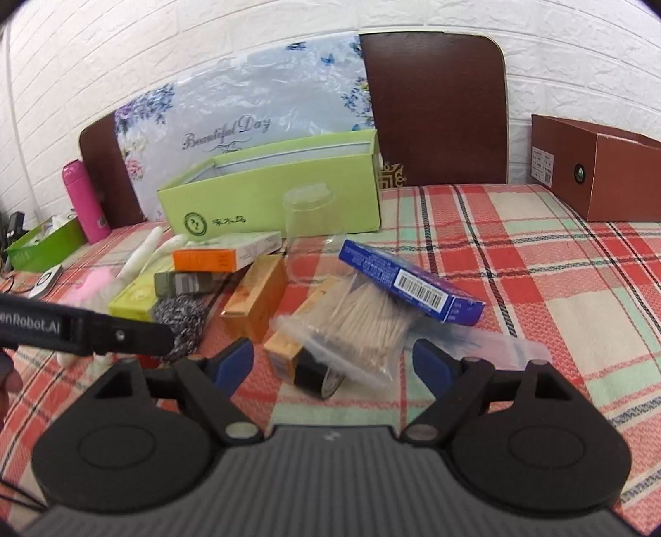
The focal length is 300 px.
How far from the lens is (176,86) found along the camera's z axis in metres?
0.415

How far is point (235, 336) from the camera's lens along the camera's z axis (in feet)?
0.747

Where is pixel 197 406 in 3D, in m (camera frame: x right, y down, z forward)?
(-0.033, 0.034, 0.065)

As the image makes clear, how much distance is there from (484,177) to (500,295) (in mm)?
279

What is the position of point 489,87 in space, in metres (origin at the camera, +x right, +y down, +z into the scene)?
(0.236, -0.267, 0.355)

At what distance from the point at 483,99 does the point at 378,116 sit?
16.6 cm

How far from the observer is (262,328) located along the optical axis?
23.2cm

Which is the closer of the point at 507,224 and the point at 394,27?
the point at 507,224

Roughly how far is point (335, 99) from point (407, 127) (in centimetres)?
11.5

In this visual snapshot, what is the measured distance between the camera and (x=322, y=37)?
361 mm

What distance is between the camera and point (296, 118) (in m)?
0.430

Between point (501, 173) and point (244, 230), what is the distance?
1.298 ft

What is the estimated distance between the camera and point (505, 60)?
0.342 metres

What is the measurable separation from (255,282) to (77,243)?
0.611m

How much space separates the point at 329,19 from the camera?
14.03 inches

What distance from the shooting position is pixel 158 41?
386 mm

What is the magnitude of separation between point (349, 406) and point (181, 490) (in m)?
0.148

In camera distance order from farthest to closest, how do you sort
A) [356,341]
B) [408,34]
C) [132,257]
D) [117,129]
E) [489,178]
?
[117,129] > [489,178] > [408,34] > [132,257] > [356,341]

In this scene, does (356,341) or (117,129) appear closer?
(356,341)

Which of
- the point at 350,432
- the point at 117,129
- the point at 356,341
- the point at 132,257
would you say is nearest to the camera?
the point at 350,432

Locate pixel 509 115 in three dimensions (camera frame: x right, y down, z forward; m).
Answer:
(0.273, -0.232, 0.372)

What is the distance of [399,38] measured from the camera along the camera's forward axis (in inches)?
13.56

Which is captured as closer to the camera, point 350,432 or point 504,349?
point 350,432
